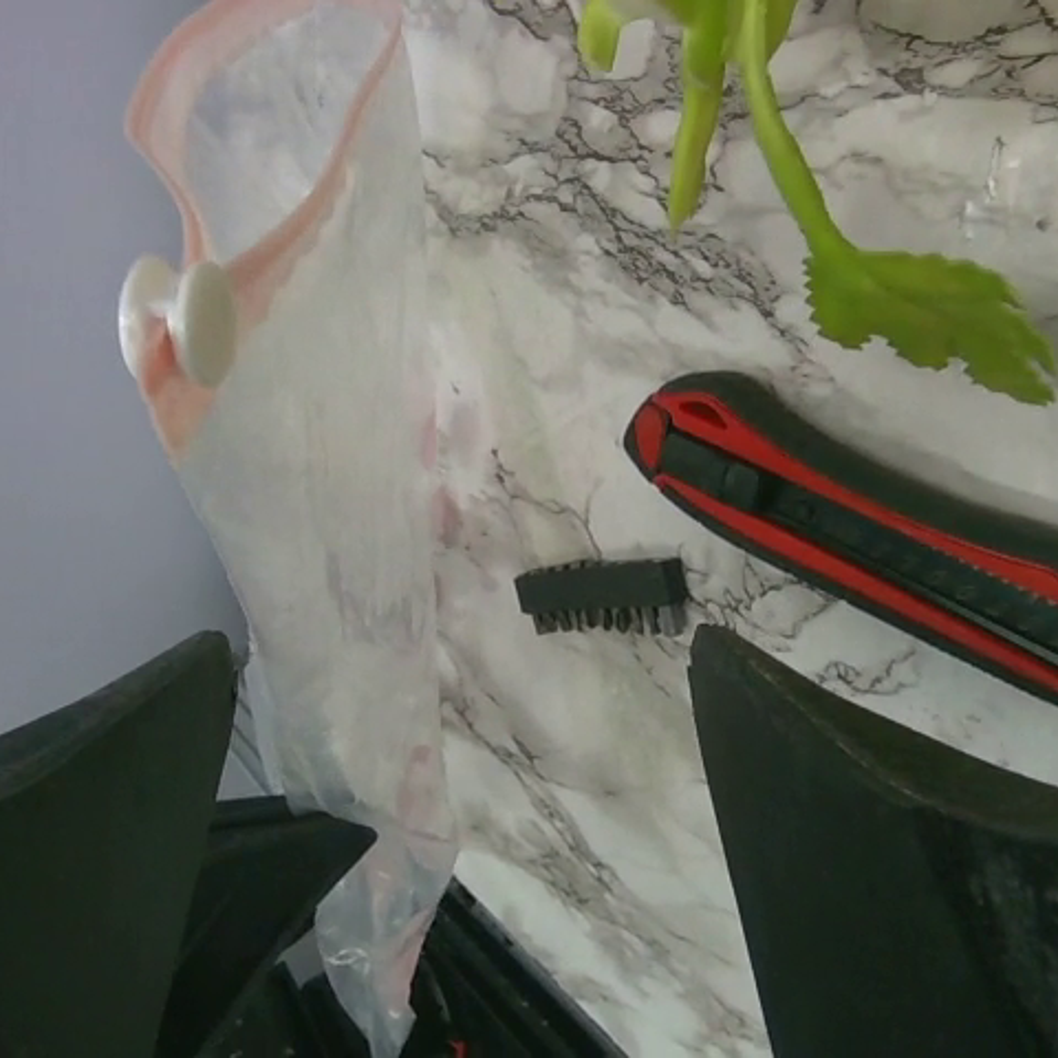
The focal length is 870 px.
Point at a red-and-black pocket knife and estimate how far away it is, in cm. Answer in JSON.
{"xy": [1010, 594], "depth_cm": 18.2}
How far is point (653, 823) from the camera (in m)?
0.304
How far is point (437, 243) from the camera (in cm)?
33.9
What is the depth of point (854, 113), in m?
0.201
